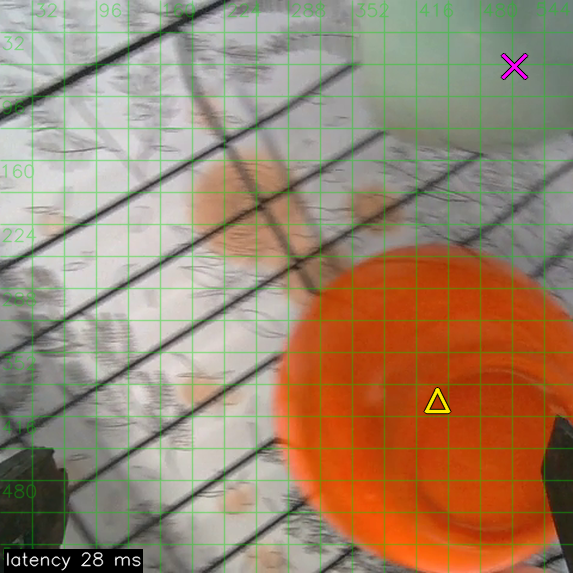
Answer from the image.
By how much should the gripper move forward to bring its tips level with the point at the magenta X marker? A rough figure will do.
Approximately 3 inches

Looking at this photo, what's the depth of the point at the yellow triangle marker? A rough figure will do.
Approximately 6 inches

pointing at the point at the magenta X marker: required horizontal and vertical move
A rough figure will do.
2 inches to the right / 3 inches up

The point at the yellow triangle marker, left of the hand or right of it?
Right

